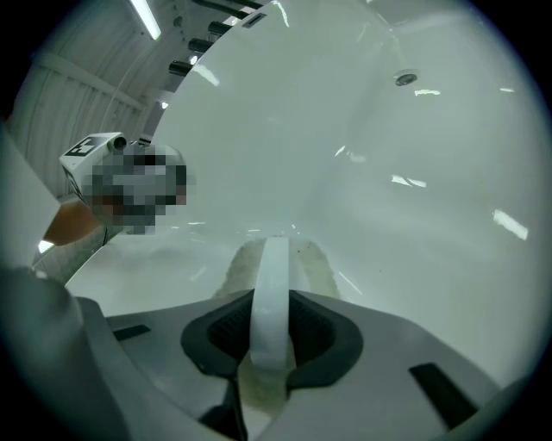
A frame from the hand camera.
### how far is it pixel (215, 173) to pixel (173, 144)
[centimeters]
13.1 cm.

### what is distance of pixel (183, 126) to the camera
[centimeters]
22.8 cm.

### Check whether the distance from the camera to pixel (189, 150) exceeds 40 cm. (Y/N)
N.

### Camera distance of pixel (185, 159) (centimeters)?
26.1 cm.

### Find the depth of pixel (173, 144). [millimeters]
238 mm.

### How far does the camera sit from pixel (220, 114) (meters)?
0.238 m.

